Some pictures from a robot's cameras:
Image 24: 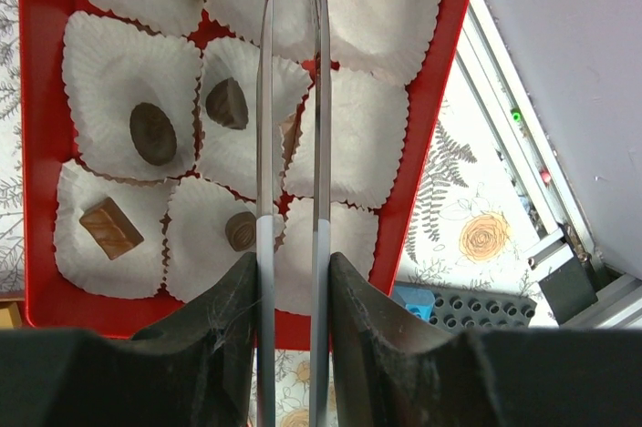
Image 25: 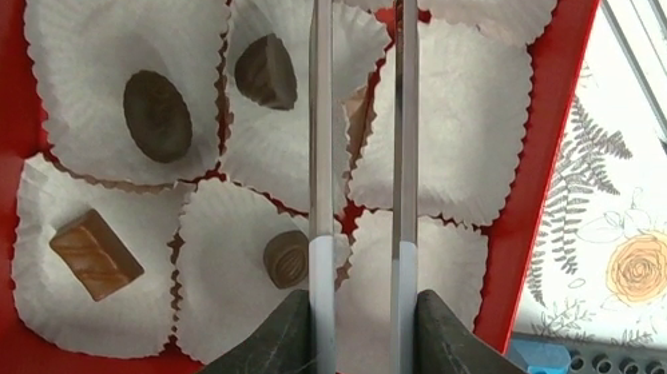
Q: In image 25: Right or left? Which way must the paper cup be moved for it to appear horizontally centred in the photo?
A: right
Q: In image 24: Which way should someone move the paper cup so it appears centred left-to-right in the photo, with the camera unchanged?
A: right
